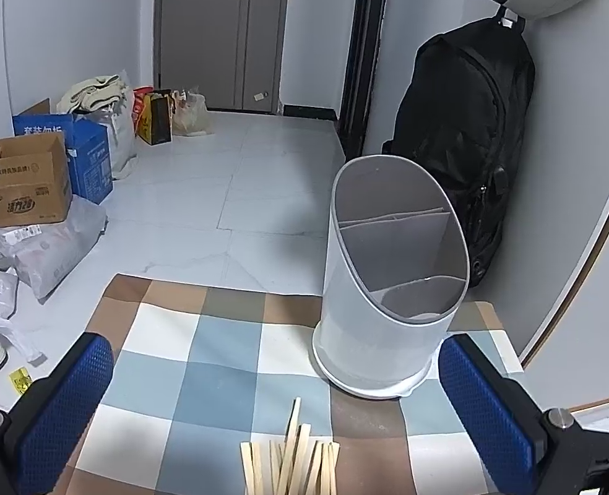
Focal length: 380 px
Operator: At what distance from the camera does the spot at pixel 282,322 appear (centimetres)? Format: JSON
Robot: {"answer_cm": 37.5}
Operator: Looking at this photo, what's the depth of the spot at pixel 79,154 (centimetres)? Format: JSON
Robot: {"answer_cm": 104.9}
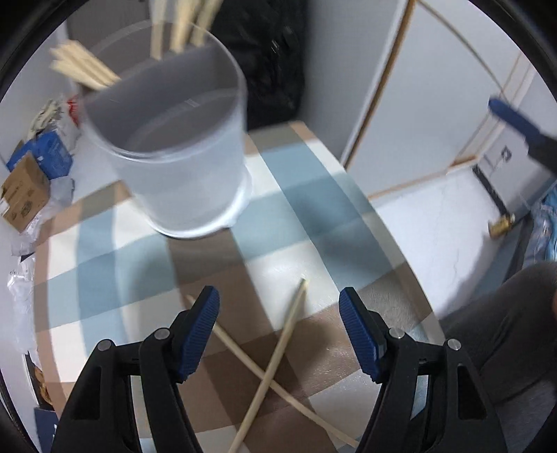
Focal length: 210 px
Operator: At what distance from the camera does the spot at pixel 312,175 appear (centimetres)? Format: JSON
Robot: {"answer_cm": 23.2}
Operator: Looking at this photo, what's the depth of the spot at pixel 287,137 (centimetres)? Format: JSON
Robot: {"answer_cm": 26.0}
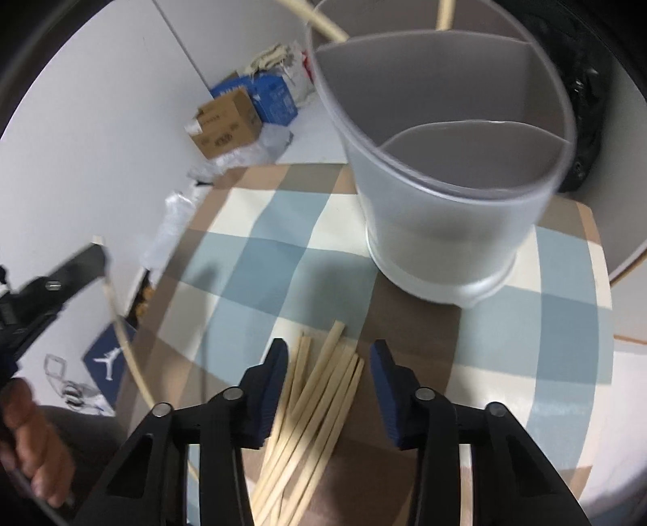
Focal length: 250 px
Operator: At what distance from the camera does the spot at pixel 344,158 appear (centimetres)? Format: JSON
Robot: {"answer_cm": 86.6}
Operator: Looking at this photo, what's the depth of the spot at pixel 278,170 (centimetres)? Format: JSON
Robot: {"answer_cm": 25.9}
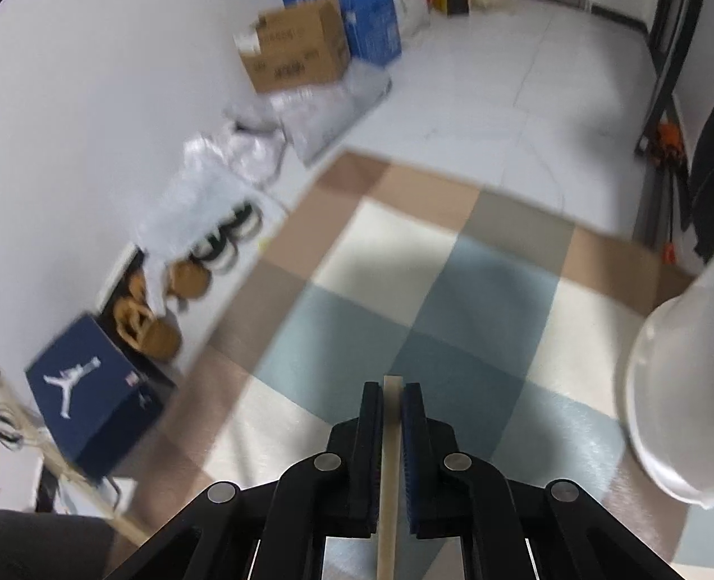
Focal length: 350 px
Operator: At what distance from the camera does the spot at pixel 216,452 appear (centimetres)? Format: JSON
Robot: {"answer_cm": 16.1}
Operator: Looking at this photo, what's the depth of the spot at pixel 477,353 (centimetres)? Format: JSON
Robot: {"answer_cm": 15.7}
